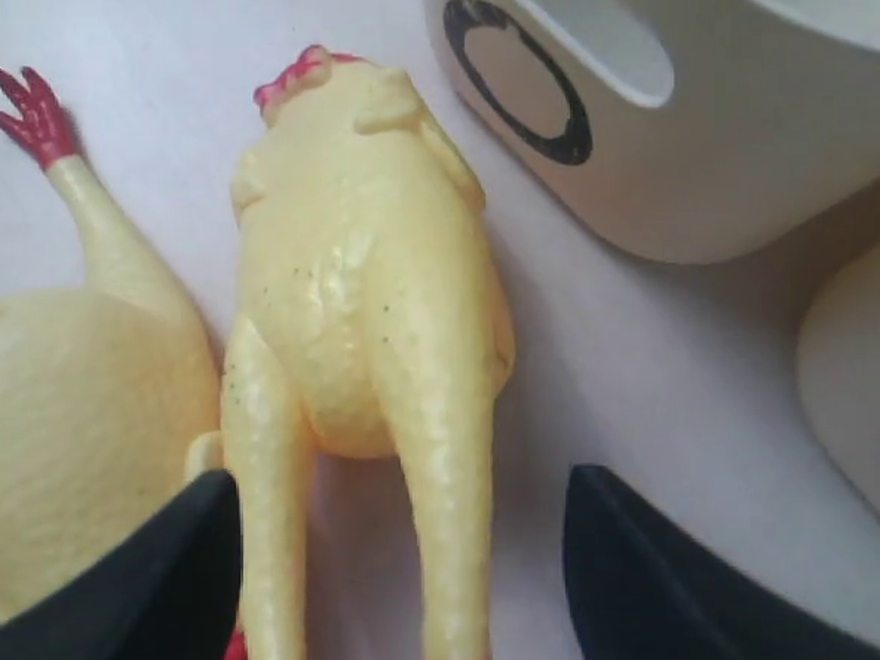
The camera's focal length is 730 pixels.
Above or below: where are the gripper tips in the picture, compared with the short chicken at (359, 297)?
In the picture, the gripper tips are below the short chicken at (359, 297).
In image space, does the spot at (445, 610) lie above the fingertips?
No.
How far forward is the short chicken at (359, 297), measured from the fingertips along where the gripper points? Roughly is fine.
Around 7 cm forward.
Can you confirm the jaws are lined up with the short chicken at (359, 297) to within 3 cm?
yes
